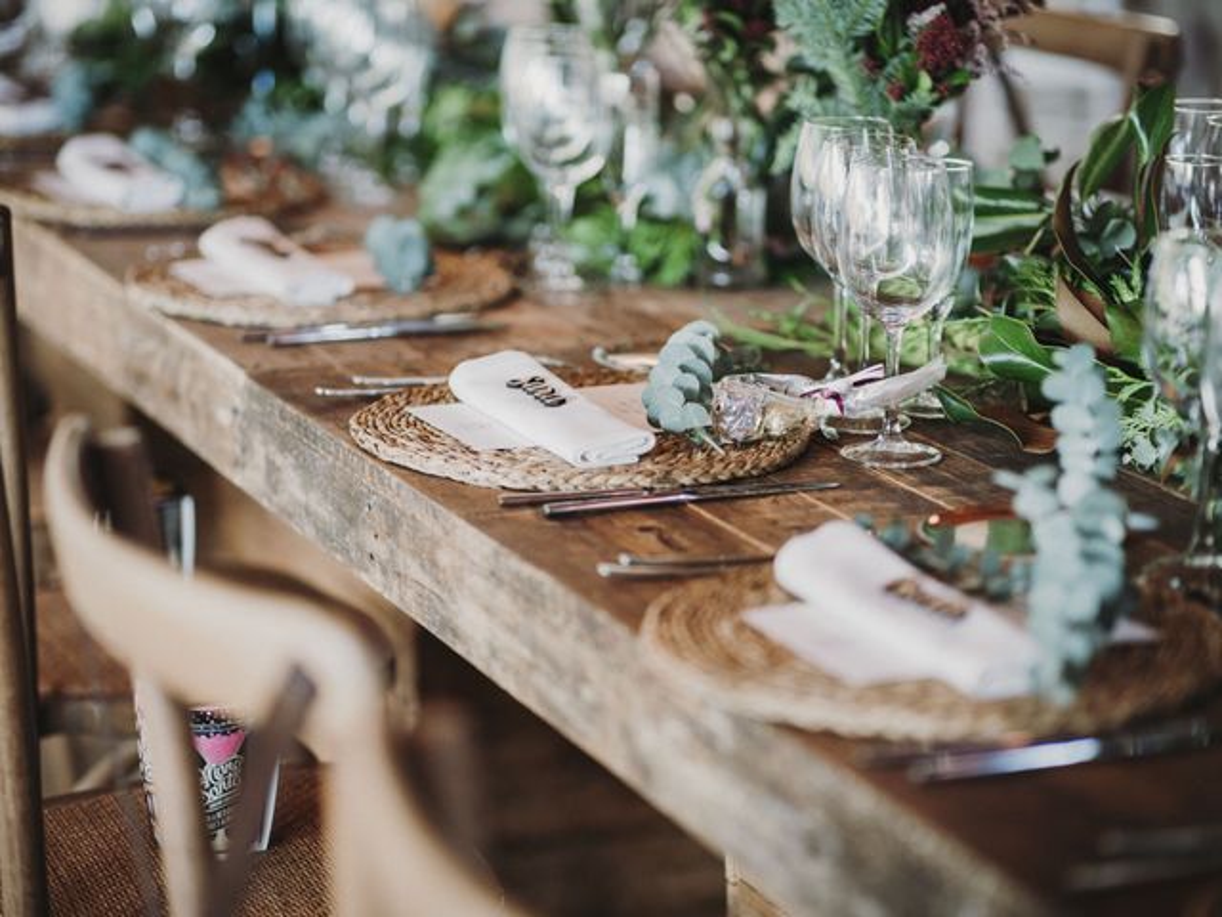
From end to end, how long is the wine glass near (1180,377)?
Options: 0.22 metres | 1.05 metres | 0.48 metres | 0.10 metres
0.22 metres
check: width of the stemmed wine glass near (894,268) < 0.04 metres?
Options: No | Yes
No
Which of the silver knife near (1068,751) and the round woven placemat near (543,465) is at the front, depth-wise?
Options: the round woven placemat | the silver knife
the silver knife
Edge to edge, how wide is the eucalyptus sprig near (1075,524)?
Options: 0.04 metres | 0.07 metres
0.07 metres
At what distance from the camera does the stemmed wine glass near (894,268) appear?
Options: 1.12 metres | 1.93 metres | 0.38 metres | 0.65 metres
1.93 metres
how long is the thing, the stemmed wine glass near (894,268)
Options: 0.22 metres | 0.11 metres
0.22 metres
